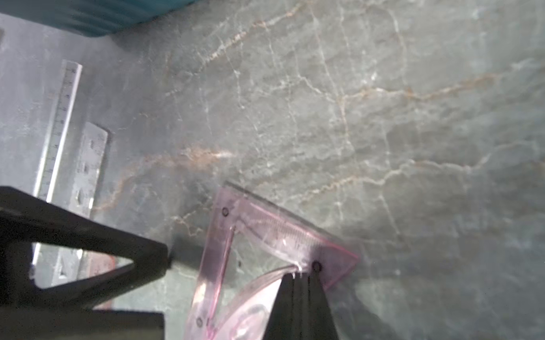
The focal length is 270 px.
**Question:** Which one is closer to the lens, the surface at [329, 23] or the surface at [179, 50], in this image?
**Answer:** The surface at [329, 23].

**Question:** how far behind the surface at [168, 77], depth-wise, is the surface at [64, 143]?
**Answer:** About 73mm.

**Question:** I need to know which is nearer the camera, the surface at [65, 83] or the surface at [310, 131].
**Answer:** The surface at [310, 131].

